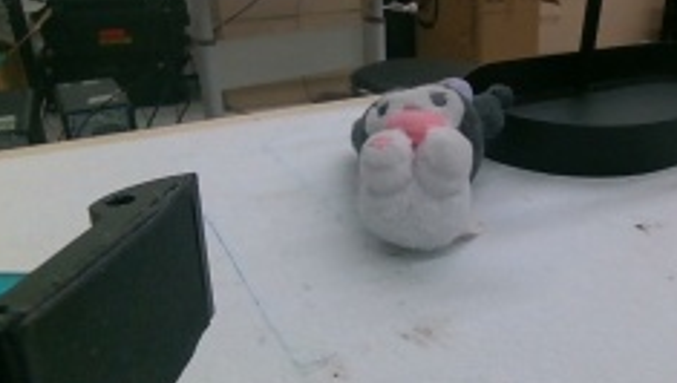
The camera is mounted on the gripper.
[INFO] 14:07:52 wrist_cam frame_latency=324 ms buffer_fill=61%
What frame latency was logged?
The logged frame latency was 324 ms.

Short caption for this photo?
Plush toy on a white tabletop

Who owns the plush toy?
Can't tell from the photo

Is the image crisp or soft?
Soft and slightly blurry

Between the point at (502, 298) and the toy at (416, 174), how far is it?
~0.06 m

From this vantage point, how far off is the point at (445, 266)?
~0.25 m

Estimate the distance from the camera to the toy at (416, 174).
~0.25 m

